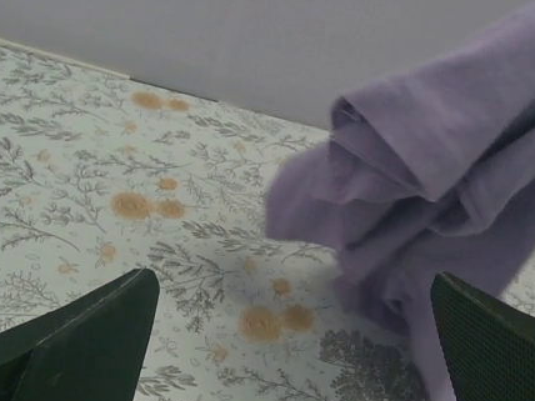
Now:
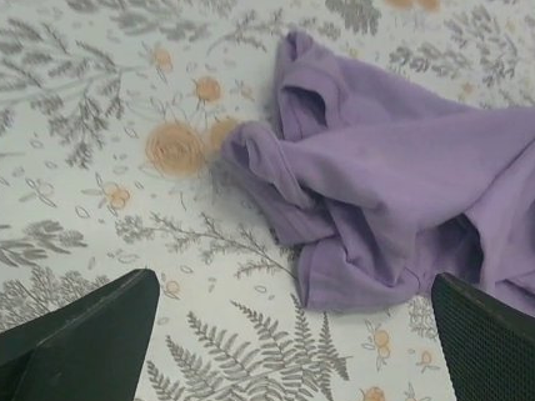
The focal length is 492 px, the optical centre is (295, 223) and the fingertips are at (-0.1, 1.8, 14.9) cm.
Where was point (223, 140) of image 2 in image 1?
[293, 319]
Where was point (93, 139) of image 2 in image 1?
[204, 314]
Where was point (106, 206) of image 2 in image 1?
[211, 359]
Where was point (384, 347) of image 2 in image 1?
out of view
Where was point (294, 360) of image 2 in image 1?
out of view
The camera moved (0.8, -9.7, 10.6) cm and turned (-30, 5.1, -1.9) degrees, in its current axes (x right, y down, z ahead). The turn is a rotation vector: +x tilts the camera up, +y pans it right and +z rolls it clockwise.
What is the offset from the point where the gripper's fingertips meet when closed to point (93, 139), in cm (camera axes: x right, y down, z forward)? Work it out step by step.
Match in image 1: (204, 314)
Lens distortion: small
Corrected for the turn = (204, 314) rotated by (30, -5.1, 1.9) degrees = (153, 43)
Parallax in y = 43 - 139 = -96 px
Pixels from centre = 43 - 223 = -180 px
Depth = (focal length * move down - pixels from centre * move ahead) / parallax = (492 * (-9.7) - (-180) * 10.6) / (-96) = (-4772.4 - (-1908)) / (-96) = -2864.4 / (-96) = 29.8 cm
Right of the camera = (x - centre x) * depth / focal length = (93 - 295) * 29.8 / 492 = -12.2 cm
Down from the camera = (y - centre y) * depth / focal length = (139 - 223) * 29.8 / 492 = -5.1 cm
From the fingertips = (right, down, depth) - fingertips = (-12.2, -5.1, 29.8) - (-0.1, 1.8, 14.9) = (-12.1, -6.9, 14.9) cm
If I closed now, would that point be between the fingertips? no
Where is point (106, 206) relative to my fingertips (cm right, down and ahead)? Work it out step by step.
Match in image 1: (211, 359)
Lens distortion: small
Corrected for the turn = (211, 359) rotated by (30, -5.1, 1.9) degrees = (164, 92)
Parallax in y = 92 - 206 = -114 px
Pixels from centre = 92 - 223 = -131 px
Depth = (focal length * move down - pixels from centre * move ahead) / parallax = (492 * (-9.7) - (-131) * 10.6) / (-114) = (-4772.4 - (-1388.6)) / (-114) = -3383.8 / (-114) = 29.7 cm
Right of the camera = (x - centre x) * depth / focal length = (106 - 295) * 29.7 / 492 = -11.4 cm
Down from the camera = (y - centre y) * depth / focal length = (206 - 223) * 29.7 / 492 = -1.0 cm
From the fingertips = (right, down, depth) - fingertips = (-11.4, -1.0, 29.7) - (-0.1, 1.8, 14.9) = (-11.3, -2.8, 14.8) cm
If I closed now, would that point be between the fingertips? no
